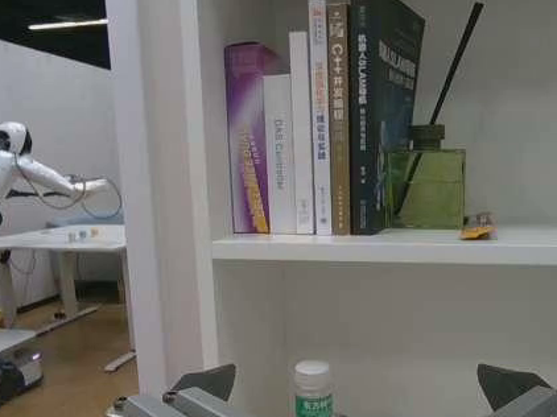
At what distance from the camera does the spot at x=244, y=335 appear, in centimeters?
62.4 cm.

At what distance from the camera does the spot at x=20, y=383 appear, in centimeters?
271.5 cm.

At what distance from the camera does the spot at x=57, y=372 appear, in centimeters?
302.5 cm.

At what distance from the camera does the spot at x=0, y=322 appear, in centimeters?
364.1 cm.

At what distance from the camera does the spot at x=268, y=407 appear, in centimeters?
69.9 cm.

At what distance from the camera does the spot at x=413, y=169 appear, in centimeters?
58.4 cm.

